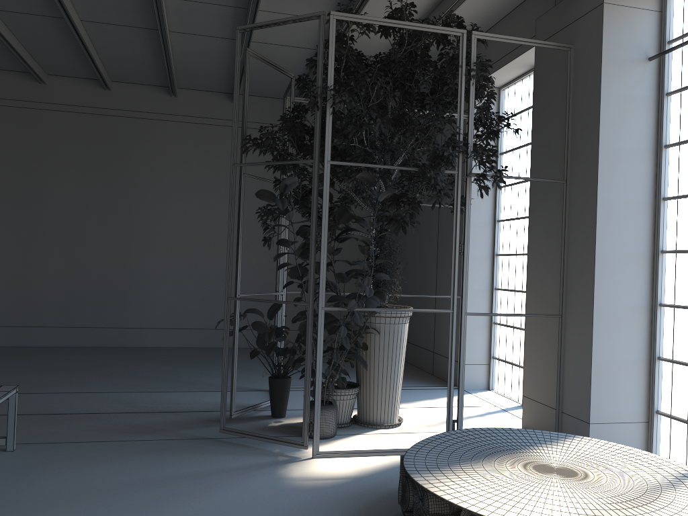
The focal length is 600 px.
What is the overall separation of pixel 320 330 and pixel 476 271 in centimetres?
339

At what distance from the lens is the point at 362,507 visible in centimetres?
363

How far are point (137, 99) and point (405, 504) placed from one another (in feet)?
27.9

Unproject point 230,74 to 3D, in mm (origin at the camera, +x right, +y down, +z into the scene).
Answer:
(-1747, -2808, 9139)

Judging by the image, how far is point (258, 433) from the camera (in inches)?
202

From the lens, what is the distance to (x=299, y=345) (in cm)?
489

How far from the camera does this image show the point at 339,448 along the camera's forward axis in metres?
4.78

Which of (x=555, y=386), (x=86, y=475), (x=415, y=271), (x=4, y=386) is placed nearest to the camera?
(x=86, y=475)

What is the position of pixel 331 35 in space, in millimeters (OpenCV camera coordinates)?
(-95, -1697, 4552)

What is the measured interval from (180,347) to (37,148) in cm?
389

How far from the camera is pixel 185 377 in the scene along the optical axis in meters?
7.40

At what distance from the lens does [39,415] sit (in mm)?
5408

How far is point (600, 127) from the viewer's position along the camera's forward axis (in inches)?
184

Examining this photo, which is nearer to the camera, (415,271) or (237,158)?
(415,271)

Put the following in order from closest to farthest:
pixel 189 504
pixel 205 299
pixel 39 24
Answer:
pixel 189 504 < pixel 39 24 < pixel 205 299

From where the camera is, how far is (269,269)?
1028 cm

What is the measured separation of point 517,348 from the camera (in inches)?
269

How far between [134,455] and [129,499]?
0.85 meters

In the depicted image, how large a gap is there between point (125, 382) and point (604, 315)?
525 centimetres

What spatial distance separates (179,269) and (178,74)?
3109mm

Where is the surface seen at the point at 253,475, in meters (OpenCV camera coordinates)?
(-0.62, 1.50, 4.10)

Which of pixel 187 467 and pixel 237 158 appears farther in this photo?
pixel 237 158

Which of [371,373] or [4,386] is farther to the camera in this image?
[371,373]
